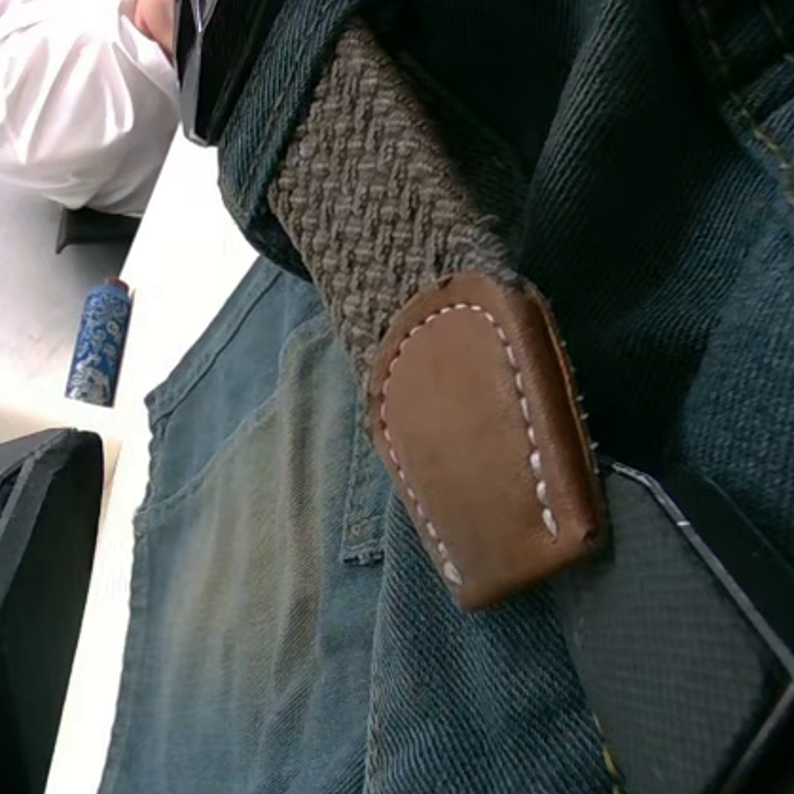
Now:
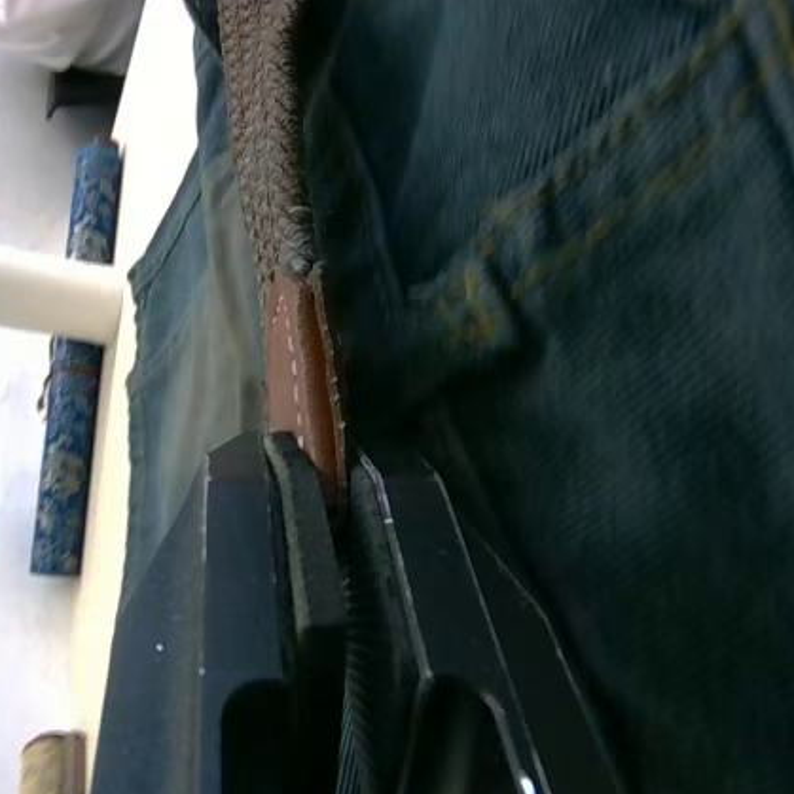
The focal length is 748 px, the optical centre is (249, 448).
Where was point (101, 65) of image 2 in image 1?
[115, 206]
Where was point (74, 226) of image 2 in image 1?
[77, 364]
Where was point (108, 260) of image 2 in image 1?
[109, 402]
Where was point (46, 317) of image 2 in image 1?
hidden
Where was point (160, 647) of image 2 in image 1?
on the gripper
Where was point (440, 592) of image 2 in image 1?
on the gripper
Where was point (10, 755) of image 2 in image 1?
out of view
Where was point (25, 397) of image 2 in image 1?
hidden
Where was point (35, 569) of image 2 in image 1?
hidden
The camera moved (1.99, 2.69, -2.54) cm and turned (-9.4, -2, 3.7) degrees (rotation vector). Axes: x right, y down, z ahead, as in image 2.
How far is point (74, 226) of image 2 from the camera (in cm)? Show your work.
Match in image 1: (77, 364)
Lens distortion: small
Corrected for the turn = (77, 364) rotated by (9.4, 2, -3.7) degrees = (90, 248)
Shift in y = 248 - 226 = 22 px
Pixels from centre = 248 - 448 = -200 px
Depth = (focal length * move down - pixels from centre * move ahead) / shift = (748 * 2.69 - (-200) * (-2.54)) / 22 = (2012.12 - 508) / 22 = 1504.12 / 22 = 68.4 cm
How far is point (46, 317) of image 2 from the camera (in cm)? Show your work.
Match in image 1: hidden, so can't triangulate
Estimated depth ~ 60.4 cm
